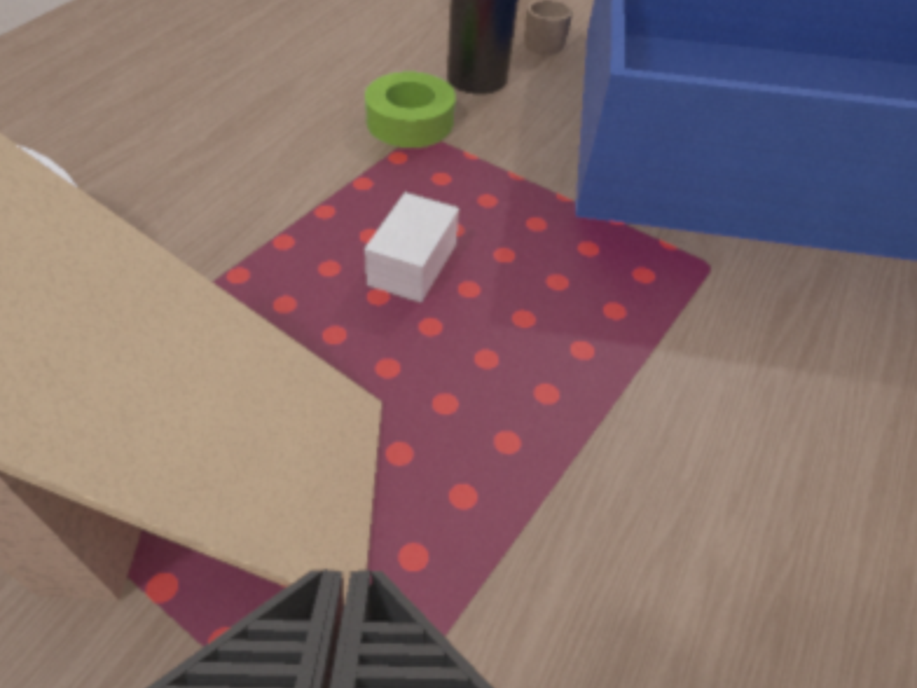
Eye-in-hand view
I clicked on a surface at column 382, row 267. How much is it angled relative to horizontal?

89°

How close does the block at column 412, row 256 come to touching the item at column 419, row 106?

80 millimeters

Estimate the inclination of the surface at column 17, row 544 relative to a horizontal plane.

90°

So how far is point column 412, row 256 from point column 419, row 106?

174 millimeters

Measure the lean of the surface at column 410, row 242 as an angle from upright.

90°

